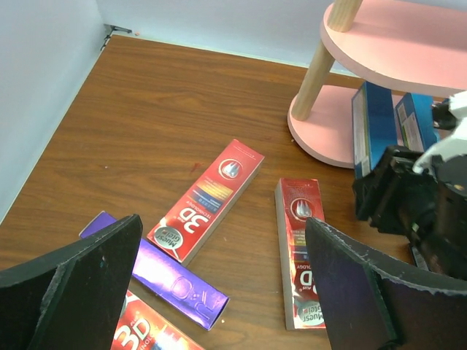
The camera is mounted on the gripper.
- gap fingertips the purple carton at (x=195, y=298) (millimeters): 197
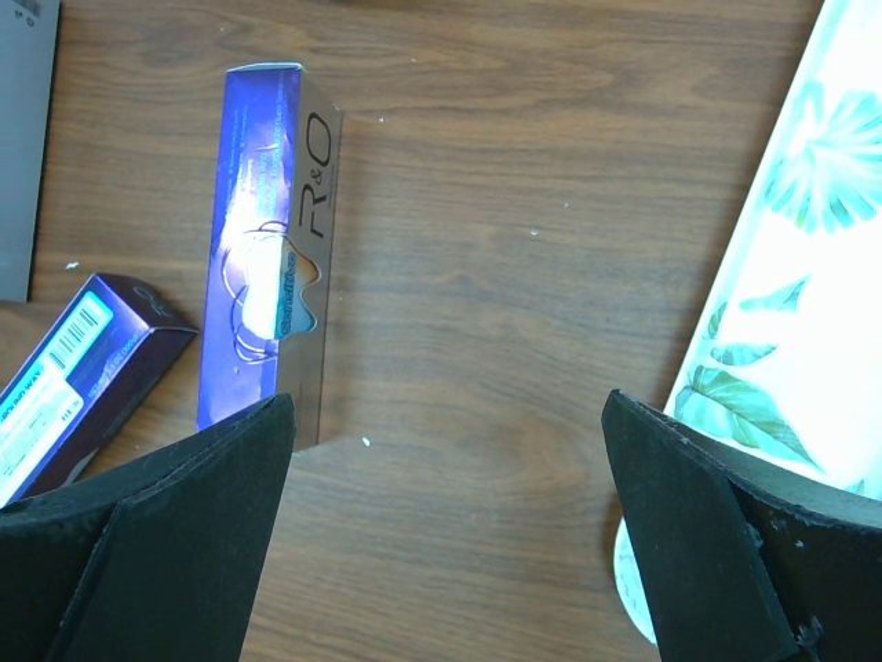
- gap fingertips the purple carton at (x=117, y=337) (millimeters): 207
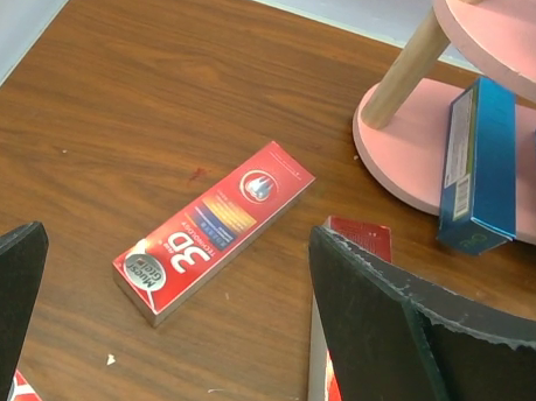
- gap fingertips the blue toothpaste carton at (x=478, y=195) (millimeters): 351
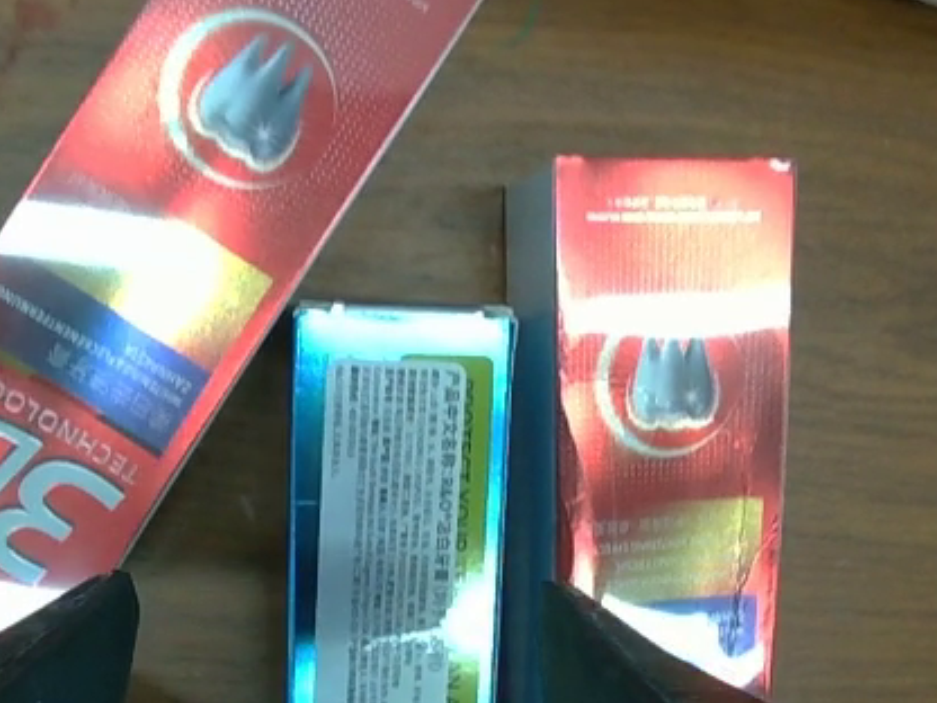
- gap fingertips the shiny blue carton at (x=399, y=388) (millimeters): 55
